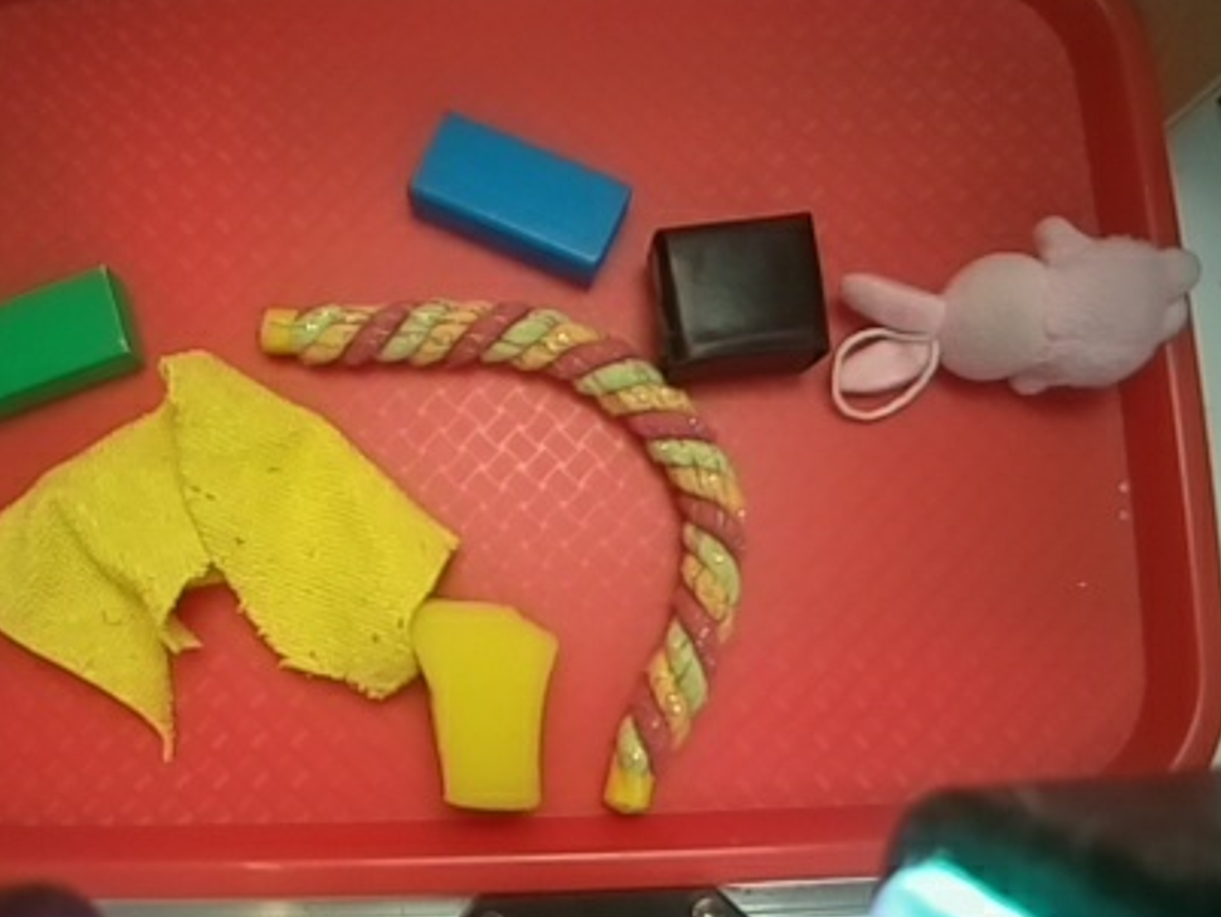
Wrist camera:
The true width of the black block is 4.9 cm.
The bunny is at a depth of 28.1 cm.
